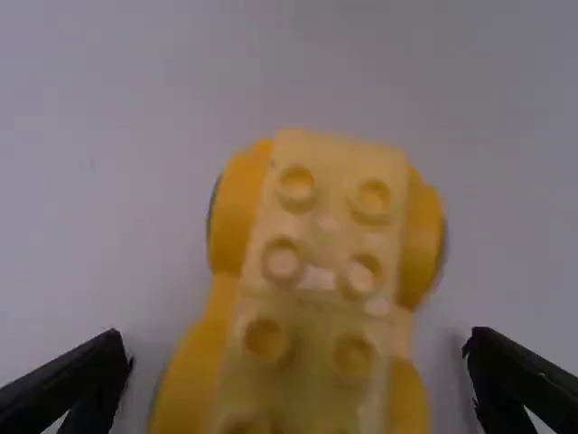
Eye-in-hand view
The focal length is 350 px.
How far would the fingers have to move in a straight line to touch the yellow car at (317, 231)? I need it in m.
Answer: The gap between the jaw tips and the yellow car at (317, 231) is about 0.037 meters.
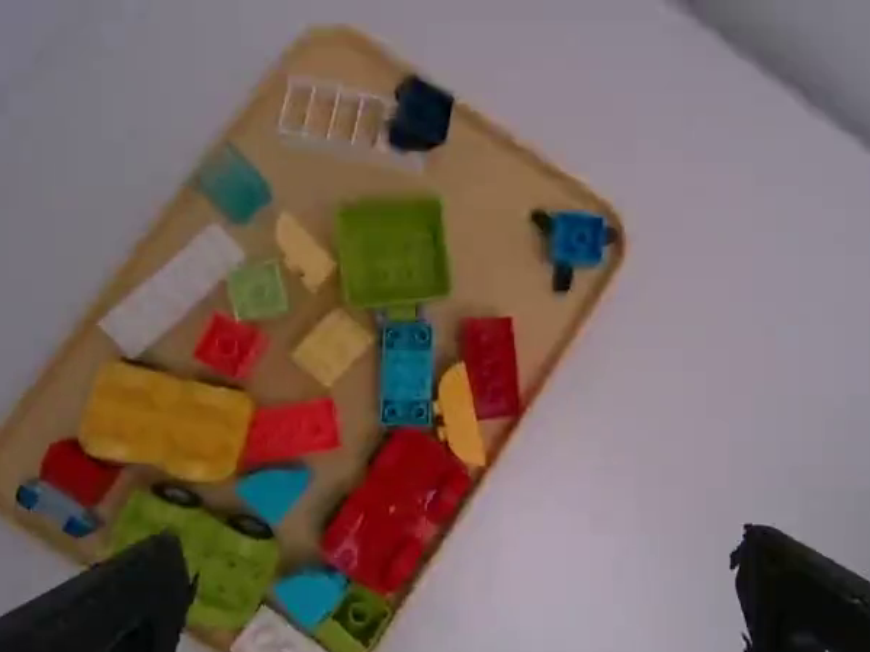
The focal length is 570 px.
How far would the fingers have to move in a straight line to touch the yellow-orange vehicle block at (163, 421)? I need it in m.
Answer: The gap between the jaw tips and the yellow-orange vehicle block at (163, 421) is about 0.300 meters.
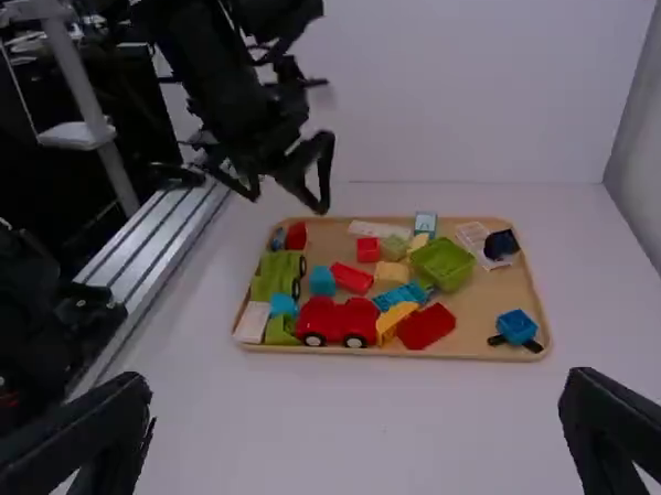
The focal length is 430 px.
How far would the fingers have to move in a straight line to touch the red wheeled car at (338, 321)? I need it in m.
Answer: The gap between the jaw tips and the red wheeled car at (338, 321) is about 0.416 meters.
